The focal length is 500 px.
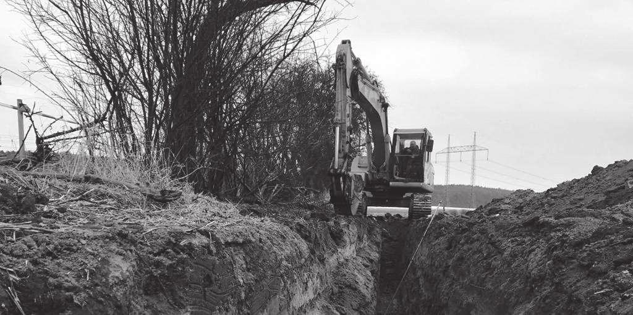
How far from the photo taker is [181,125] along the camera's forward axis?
21.0 feet

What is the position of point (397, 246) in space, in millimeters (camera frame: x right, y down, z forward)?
(2338, 2589, 14383)

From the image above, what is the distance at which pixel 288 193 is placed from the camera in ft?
49.7

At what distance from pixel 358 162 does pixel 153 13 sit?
7.99 metres

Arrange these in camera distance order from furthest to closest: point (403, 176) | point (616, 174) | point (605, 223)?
point (403, 176), point (616, 174), point (605, 223)

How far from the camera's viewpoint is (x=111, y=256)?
3.02 meters

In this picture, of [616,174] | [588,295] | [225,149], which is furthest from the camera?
[616,174]

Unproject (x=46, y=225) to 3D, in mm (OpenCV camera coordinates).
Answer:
(-1751, 438, 3213)

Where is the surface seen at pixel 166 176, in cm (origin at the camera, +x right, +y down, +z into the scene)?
(-169, 22, 559)

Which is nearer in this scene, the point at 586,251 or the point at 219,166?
the point at 586,251

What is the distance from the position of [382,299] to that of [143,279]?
26.3ft

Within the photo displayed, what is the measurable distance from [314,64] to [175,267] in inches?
341

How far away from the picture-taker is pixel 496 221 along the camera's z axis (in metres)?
8.95

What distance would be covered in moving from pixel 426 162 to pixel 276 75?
639 centimetres

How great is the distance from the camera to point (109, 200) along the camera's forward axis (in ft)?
14.1

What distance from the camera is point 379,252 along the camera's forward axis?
43.3 ft

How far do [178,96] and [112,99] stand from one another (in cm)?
82

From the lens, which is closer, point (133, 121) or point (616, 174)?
point (133, 121)

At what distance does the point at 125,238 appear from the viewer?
334 centimetres

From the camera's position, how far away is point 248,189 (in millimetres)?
8875

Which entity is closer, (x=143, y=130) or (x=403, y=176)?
(x=143, y=130)

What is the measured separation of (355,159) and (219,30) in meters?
7.44

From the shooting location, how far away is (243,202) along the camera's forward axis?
802cm
